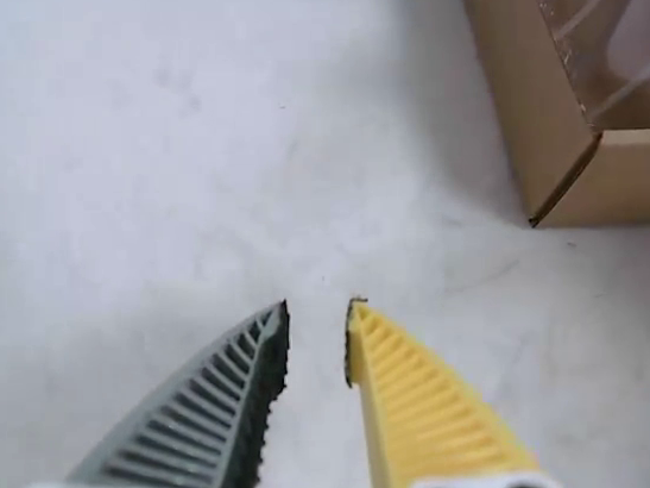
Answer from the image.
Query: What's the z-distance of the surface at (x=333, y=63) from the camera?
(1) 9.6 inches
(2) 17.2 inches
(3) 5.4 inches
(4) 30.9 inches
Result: 1
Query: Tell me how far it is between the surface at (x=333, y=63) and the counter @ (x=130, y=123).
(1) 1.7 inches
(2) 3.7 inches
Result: 2
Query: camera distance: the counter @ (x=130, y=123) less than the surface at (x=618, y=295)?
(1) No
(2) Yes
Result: 1
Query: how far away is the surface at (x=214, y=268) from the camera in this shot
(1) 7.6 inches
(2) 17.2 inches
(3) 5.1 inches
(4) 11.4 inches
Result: 1
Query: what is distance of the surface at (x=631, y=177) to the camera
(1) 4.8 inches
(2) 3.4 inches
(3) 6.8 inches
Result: 3
